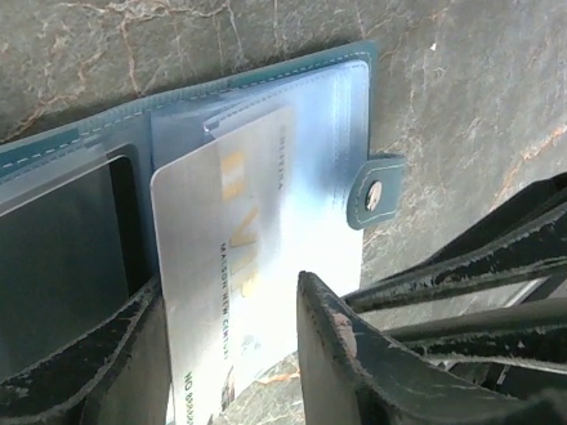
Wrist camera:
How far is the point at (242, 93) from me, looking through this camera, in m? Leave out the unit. 0.143
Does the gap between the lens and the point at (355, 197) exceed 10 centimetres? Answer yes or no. Yes
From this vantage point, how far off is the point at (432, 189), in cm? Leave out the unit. 24.7
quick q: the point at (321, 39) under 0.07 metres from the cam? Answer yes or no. No
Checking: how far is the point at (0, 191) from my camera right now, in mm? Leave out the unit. 110
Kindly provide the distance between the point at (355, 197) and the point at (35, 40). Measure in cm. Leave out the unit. 11.8
